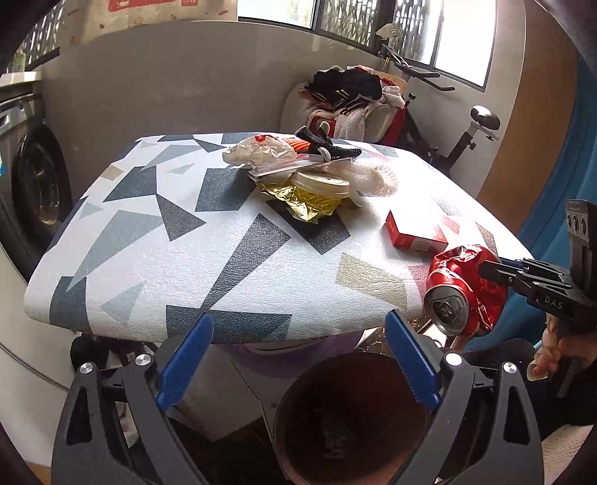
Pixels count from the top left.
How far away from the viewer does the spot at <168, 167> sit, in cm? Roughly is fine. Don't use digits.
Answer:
thirty-nine centimetres
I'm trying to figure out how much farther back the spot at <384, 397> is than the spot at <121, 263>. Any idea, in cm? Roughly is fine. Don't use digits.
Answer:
thirteen centimetres
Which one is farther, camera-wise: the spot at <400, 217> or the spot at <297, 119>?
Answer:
the spot at <297, 119>
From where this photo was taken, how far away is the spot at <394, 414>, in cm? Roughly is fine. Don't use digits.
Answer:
thirty-two centimetres
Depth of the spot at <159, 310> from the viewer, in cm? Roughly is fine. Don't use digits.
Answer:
eighteen centimetres
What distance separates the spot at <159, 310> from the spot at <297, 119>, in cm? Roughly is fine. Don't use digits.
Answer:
one hundred twenty-seven centimetres
